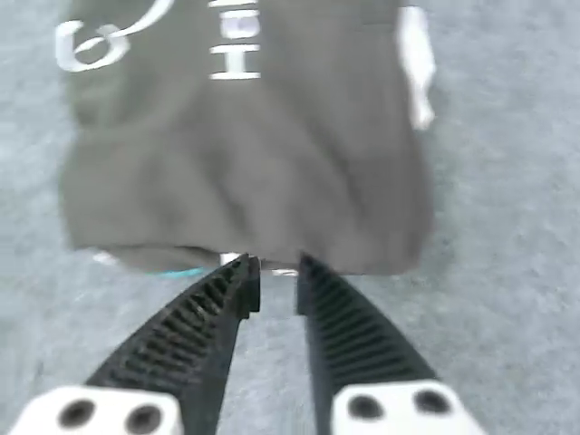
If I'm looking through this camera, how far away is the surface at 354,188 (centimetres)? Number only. 19.5
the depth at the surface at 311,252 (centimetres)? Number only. 18.7
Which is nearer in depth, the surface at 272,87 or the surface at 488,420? surface at 272,87
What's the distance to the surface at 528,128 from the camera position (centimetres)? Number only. 26.7
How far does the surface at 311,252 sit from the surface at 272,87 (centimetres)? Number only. 8.0
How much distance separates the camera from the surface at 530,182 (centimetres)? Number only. 26.8
